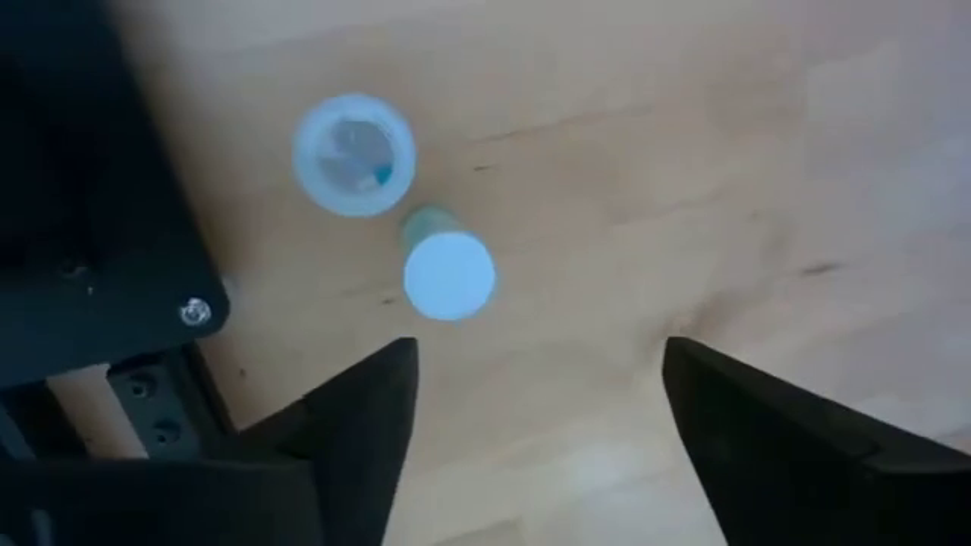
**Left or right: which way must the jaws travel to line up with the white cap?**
left

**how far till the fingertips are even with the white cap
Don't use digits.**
four centimetres

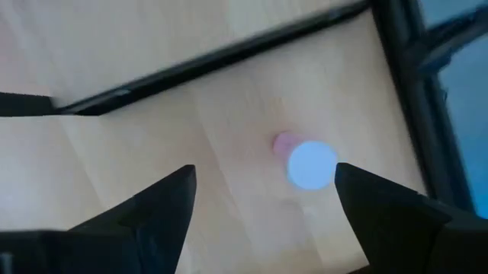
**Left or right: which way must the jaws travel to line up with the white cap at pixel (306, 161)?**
right

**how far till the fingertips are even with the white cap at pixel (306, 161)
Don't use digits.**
two centimetres

